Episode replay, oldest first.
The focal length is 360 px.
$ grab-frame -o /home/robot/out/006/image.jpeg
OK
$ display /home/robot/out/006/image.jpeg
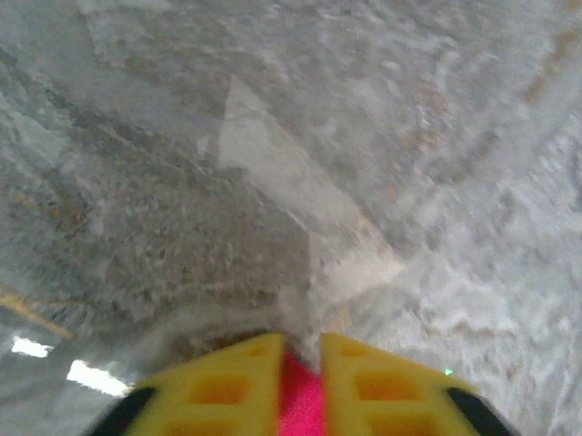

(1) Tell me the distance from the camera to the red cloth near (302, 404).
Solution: Roughly 9.1 centimetres.
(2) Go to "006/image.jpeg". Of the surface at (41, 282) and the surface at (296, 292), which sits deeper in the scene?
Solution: The surface at (296, 292).
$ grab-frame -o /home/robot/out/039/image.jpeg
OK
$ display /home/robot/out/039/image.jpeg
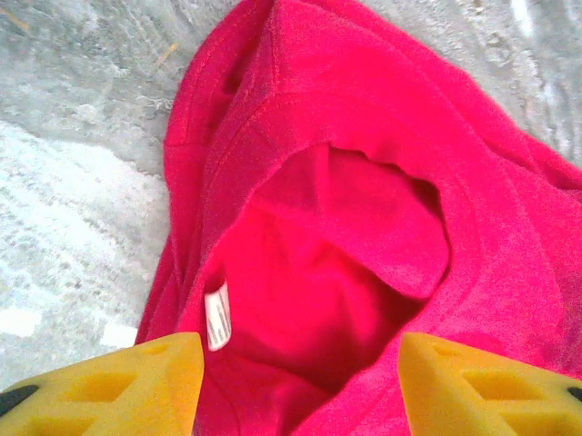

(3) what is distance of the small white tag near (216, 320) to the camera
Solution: Roughly 15.1 centimetres.
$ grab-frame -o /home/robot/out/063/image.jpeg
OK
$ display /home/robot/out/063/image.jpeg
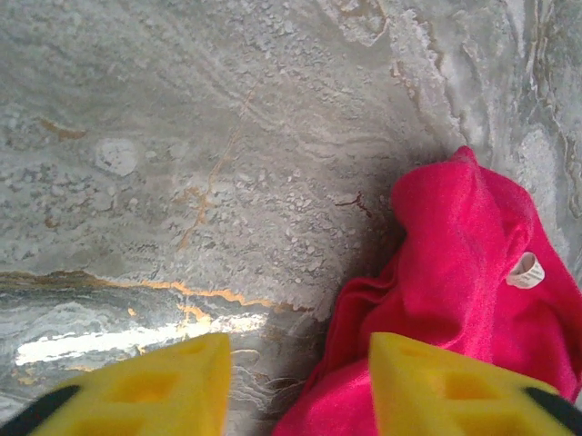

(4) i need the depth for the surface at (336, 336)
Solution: Roughly 14.9 centimetres.
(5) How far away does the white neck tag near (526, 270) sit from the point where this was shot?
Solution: Roughly 19.1 centimetres.
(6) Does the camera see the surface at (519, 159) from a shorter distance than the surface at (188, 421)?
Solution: No.
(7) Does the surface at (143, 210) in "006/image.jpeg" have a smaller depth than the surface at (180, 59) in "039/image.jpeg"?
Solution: Yes.
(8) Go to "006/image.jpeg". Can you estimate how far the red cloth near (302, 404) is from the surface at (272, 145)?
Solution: Roughly 6.6 centimetres.
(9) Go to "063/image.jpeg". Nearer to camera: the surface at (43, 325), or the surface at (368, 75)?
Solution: The surface at (43, 325).
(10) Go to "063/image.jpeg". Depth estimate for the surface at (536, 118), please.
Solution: Roughly 20.1 centimetres.
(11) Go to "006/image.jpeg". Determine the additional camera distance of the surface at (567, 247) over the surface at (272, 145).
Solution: Roughly 5.0 centimetres.
